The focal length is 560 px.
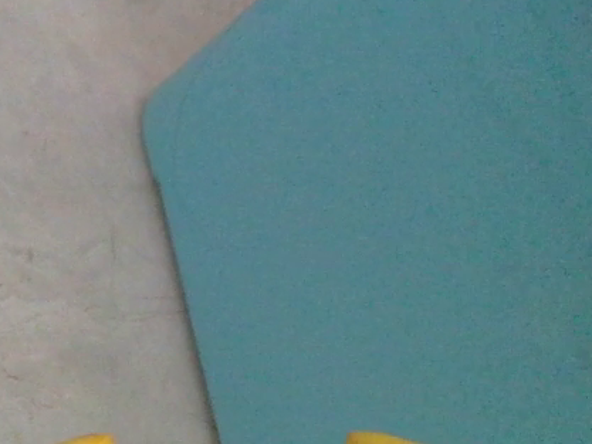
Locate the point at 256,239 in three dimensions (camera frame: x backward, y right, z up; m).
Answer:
(-0.201, -0.015, -0.006)

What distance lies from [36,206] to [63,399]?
67 millimetres

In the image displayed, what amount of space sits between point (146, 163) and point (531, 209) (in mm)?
151

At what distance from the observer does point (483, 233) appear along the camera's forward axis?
15.4cm

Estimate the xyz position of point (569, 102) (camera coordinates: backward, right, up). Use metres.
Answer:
(-0.137, 0.062, 0.027)

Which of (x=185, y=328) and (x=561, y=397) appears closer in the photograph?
(x=561, y=397)

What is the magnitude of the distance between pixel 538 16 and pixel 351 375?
0.109m

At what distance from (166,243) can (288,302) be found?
6.7 cm

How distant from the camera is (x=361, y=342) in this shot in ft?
0.568

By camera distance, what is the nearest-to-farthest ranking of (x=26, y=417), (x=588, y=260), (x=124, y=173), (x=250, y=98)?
(x=588, y=260) → (x=26, y=417) → (x=250, y=98) → (x=124, y=173)

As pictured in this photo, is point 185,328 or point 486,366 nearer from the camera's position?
point 486,366

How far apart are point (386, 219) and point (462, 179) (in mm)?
25

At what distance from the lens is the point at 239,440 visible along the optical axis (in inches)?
8.08

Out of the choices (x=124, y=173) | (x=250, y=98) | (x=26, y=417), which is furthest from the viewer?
(x=124, y=173)

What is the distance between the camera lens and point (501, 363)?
14.7 cm

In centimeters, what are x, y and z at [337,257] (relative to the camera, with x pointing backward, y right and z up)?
(-18.1, 1.3, -1.2)

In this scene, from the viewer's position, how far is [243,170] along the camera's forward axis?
0.205 metres

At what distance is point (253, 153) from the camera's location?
201 millimetres

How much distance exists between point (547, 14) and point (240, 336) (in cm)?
13.6

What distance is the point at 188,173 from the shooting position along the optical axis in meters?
0.220

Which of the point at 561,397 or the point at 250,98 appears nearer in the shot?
the point at 561,397

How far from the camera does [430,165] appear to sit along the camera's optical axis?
162 mm

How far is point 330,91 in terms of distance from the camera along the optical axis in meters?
0.179
